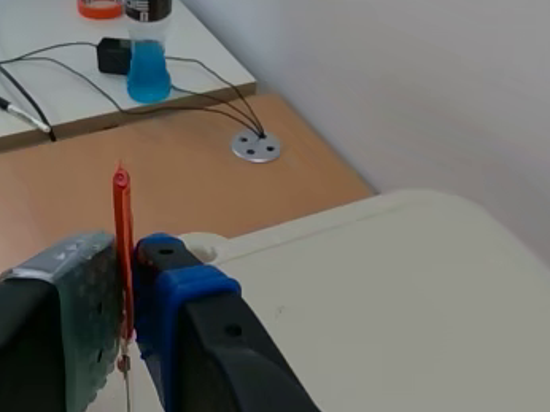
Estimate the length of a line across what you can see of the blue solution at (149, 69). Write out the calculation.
Real size: about 9.2 cm
Opposite edges: (149, 40), (149, 102)
Apparent size = 102 - 40 = 62 px
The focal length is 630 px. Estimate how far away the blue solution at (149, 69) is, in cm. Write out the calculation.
Depth = focal length * real size / apparent size = 630 * 9.2 / 62 = 93.5 cm
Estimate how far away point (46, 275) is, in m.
0.103
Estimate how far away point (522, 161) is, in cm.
63.0
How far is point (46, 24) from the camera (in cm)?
112.3
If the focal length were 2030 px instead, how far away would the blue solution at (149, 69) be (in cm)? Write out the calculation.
Depth = focal length * real size / apparent size = 2030 * 9.2 / 62 = 301.2 cm
